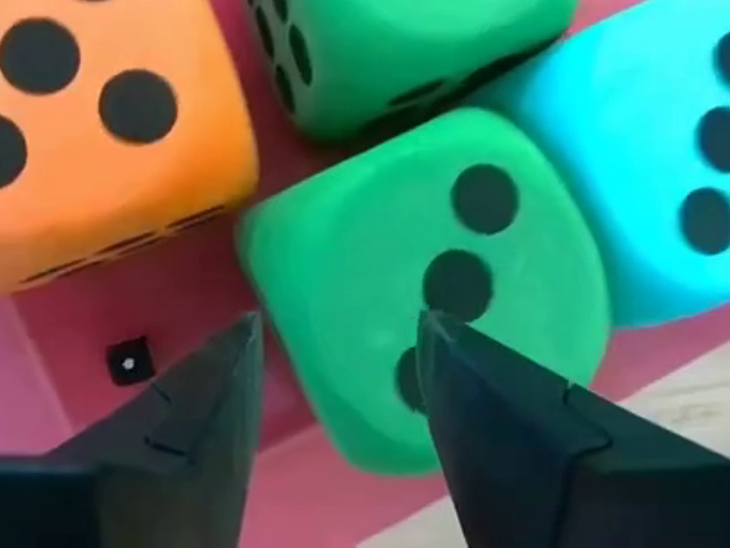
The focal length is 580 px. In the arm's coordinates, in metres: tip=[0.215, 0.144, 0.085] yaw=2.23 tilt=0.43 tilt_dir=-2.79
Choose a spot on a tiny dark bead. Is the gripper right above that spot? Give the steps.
Tiny dark bead: at (126, 364)
Spot straight below the gripper: (324, 322)
Offset right in the image ≈ -0.054 m
Offset up in the image ≈ -0.021 m
Image right, in the arm's axes = (cos(yaw), sin(yaw)) = (cos(2.23), sin(2.23)) = (-0.612, 0.790)
Image up, in the arm's axes = (-sin(yaw), cos(yaw)) = (-0.790, -0.612)
Move = offset right × image right + offset up × image up = -0.054 × (-0.612, 0.790) + (-0.021) × (-0.790, -0.612) = (0.050, -0.030) m
Target = tip + move = (0.215, 0.144) + (0.050, -0.030) = (0.265, 0.114) m
Length of the move = √(0.050² + (-0.030)²) = 0.058 m
Lined up (within 0.02 m)? 0.058 ≥ 0.02, so no
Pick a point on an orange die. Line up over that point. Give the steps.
Orange die: at (43, 92)
Spot straight below the gripper: (324, 322)
Offset right in the image ≈ -0.060 m
Offset up in the image ≈ 0.049 m
Image right, in the arm's axes = (cos(yaw), sin(yaw)) = (cos(2.23), sin(2.23)) = (-0.612, 0.790)
Image up, in the arm's axes = (-sin(yaw), cos(yaw)) = (-0.790, -0.612)
Move = offset right × image right + offset up × image up = -0.060 × (-0.612, 0.790) + 0.049 × (-0.790, -0.612) = (-0.002, -0.077) m
Target = tip + move = (0.215, 0.144) + (-0.002, -0.077) = (0.213, 0.067) m
Length of the move = √((-0.002)² + (-0.077)²) = 0.077 m
Lined up before the move (within 0.02 m)? 0.077 ≥ 0.02, so no
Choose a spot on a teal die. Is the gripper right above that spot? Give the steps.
Teal die: at (689, 145)
Spot straight below the gripper: (324, 322)
Offset right in the image ≈ 0.094 m
Offset up in the image ≈ 0.043 m
Image right, in the arm's axes = (cos(yaw), sin(yaw)) = (cos(2.23), sin(2.23)) = (-0.612, 0.790)
Image up, in the arm's axes = (-sin(yaw), cos(yaw)) = (-0.790, -0.612)
Move = offset right × image right + offset up × image up = 0.094 × (-0.612, 0.790) + 0.043 × (-0.790, -0.612) = (-0.091, 0.048) m
Target = tip + move = (0.215, 0.144) + (-0.091, 0.048) = (0.124, 0.192) m
Length of the move = √((-0.091)² + 0.048²) = 0.103 m
Lined up (within 0.02 m)? 0.103 ≥ 0.02, so no
